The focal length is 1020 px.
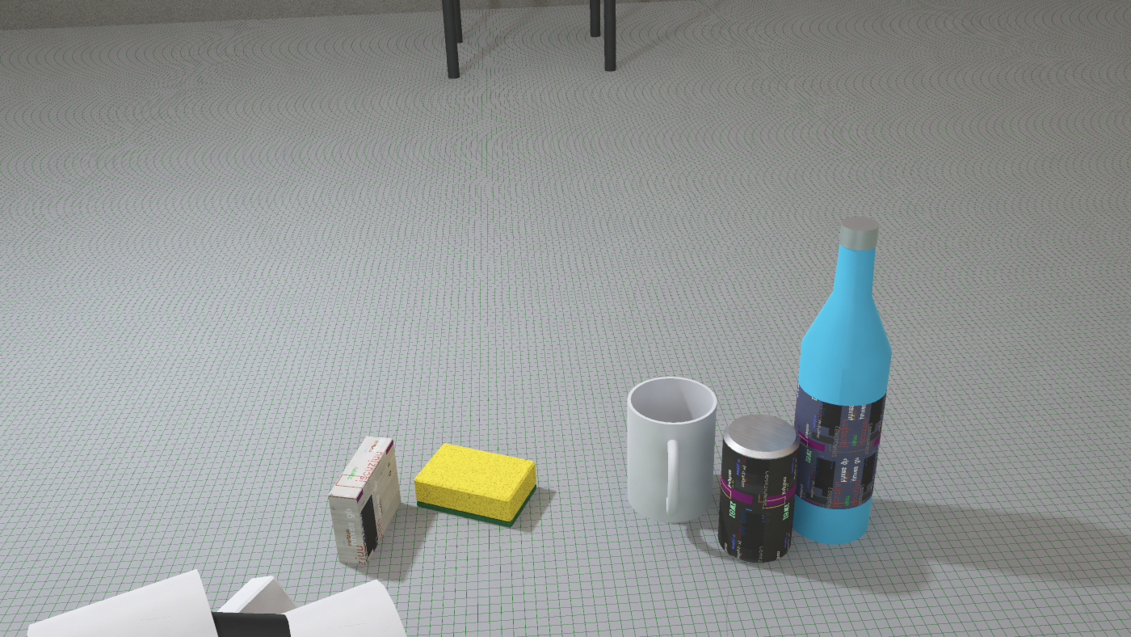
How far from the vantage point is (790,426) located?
0.89m

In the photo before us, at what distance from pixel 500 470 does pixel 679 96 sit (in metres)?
1.46

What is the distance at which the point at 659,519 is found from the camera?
0.97 meters

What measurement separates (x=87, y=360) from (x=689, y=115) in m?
1.30

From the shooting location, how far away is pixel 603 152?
1943mm

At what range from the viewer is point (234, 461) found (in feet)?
3.55

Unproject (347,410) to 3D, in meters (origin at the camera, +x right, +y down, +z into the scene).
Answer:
(-0.248, 0.104, 1.164)

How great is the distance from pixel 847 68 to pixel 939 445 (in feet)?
5.18

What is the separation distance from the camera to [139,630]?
1.499 feet

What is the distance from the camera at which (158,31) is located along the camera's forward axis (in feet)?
10.03

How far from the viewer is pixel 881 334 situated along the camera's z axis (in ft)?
2.82

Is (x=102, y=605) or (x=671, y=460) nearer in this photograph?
(x=102, y=605)

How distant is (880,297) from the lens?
137.3 cm

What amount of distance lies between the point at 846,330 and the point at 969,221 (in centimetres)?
86.1

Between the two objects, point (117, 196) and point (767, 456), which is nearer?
point (767, 456)

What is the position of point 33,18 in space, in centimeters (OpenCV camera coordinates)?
(-162.6, -91.7, 312.5)

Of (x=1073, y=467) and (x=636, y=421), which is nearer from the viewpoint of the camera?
(x=636, y=421)
